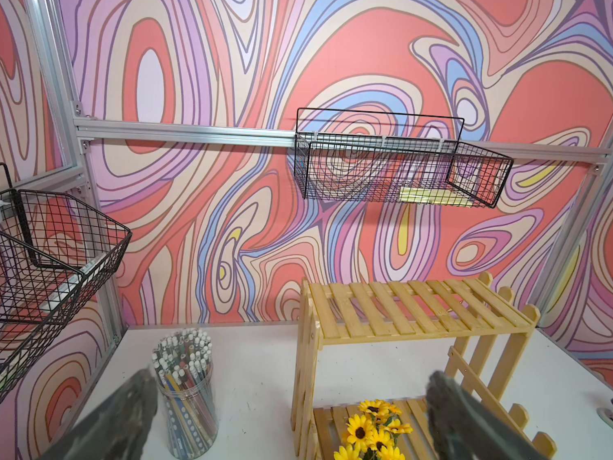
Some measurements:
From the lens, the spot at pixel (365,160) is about 65.1 centimeters away.
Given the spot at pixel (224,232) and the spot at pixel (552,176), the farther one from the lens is the spot at pixel (552,176).
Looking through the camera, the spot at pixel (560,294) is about 84.5 centimeters away.
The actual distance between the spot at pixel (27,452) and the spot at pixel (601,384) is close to 115.1 centimeters.
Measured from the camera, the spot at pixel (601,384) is 66.7 centimeters away.
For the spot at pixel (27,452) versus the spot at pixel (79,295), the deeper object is the spot at pixel (27,452).
